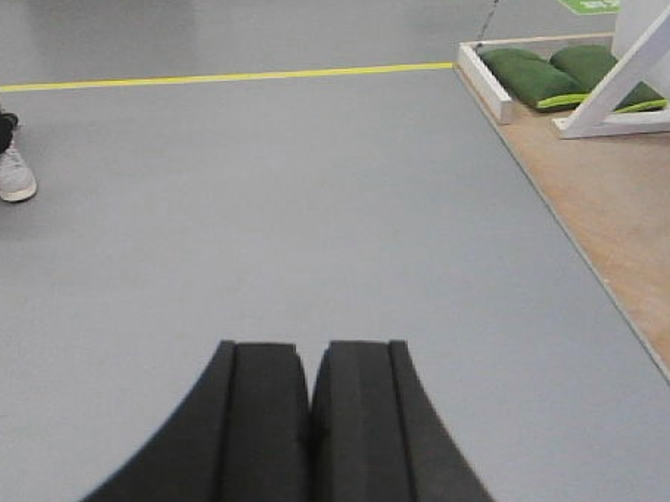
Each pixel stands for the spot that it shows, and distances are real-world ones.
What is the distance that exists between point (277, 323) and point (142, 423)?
1.129ft

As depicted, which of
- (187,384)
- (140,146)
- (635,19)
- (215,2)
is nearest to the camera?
(187,384)

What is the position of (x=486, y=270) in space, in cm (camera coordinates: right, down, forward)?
(33.5, 4.2, 163.5)

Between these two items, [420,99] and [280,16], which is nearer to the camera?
[420,99]

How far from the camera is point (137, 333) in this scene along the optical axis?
1.481m

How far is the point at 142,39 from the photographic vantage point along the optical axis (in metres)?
3.000

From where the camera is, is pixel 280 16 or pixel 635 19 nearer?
pixel 635 19

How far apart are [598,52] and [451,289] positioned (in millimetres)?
1336

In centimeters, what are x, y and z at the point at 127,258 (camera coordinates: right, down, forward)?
(-48.6, 1.7, 170.0)

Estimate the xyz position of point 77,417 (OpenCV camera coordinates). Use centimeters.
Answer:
(-45.4, 29.2, 129.9)

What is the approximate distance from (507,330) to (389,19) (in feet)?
6.668

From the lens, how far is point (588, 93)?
2.297 metres

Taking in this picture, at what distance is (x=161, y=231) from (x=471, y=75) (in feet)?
4.153

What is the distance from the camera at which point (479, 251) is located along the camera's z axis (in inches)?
66.73

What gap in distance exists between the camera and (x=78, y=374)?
1.384m

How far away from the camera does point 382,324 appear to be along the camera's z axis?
1494 millimetres

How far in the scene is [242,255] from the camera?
1702 mm

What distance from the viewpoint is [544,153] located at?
2050 mm

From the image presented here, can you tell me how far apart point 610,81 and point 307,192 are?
90.1 cm

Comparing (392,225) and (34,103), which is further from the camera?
(34,103)

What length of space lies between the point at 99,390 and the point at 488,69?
68.51 inches

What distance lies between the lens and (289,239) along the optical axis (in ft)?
5.746

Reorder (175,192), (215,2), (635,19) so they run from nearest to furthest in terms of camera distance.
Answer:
(175,192), (635,19), (215,2)
